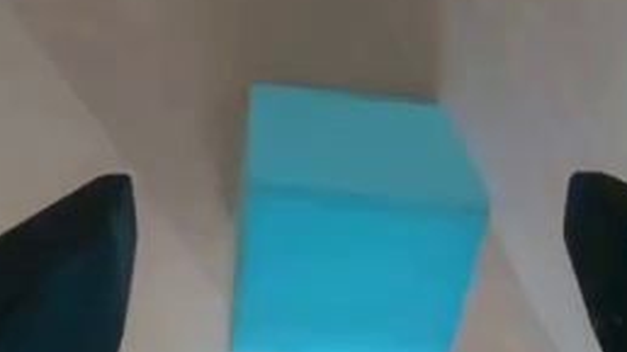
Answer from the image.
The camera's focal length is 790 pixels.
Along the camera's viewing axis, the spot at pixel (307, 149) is 10 centimeters out.
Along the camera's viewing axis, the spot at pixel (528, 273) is 14 centimeters out.
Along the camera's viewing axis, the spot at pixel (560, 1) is 12 centimeters out.
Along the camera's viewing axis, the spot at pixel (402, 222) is 10 centimeters out.
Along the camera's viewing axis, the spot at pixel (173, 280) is 14 centimeters out.
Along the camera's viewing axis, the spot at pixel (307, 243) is 10 centimeters out.
